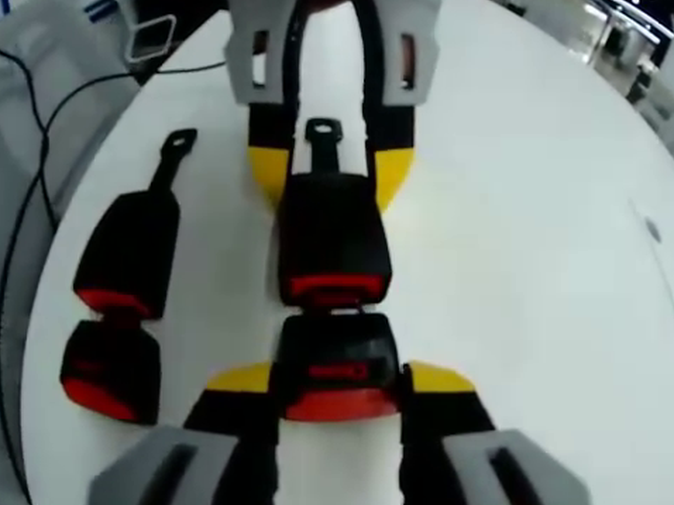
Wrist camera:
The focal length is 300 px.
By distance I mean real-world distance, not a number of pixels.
- From the point at (x=439, y=202), how far is the point at (x=308, y=107)?
- roughly 137 mm
- How far off is the point at (x=308, y=107) from whoever took this picture?
- roughly 234 mm
- Depth reading at the point at (x=439, y=202)?
- roughly 191 mm
- Which object, the point at (x=440, y=88) or the point at (x=447, y=199), has more distance to the camera?
- the point at (x=440, y=88)
